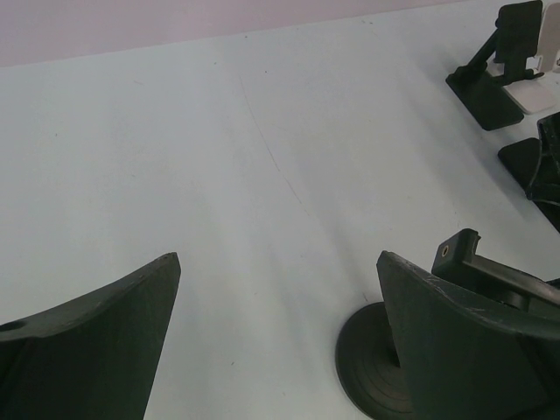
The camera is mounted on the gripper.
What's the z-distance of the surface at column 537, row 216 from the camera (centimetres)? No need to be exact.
43
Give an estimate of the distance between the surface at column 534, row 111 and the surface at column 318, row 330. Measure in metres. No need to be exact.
0.47
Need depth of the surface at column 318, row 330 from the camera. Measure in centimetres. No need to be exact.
35
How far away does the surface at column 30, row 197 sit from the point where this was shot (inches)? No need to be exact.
16
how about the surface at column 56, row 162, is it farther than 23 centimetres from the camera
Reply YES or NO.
YES
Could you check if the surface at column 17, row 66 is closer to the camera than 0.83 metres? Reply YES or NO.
YES
